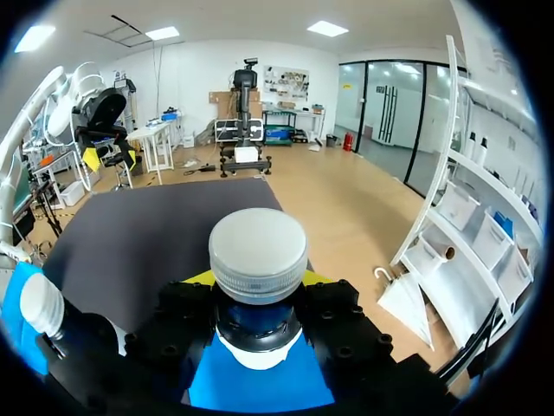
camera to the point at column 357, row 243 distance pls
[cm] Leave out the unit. 147.0
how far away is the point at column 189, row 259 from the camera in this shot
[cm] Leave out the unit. 31.0
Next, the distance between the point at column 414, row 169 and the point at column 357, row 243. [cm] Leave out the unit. 221.7
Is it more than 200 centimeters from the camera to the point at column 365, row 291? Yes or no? No.
